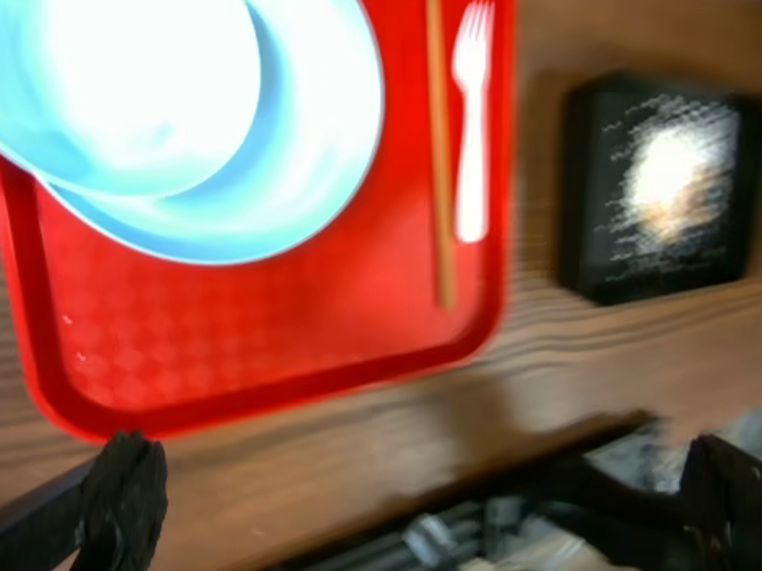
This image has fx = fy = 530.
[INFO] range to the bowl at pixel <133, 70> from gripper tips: 25.5 centimeters
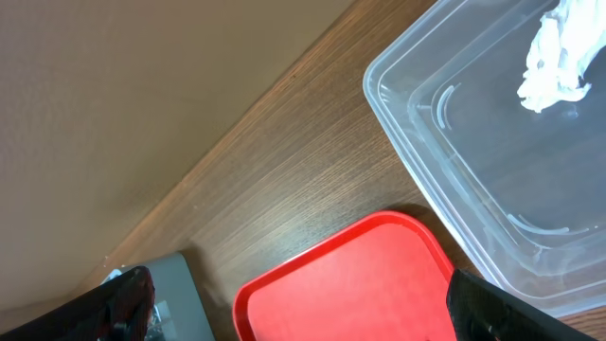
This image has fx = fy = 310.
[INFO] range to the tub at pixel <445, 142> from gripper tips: 23.6 centimeters
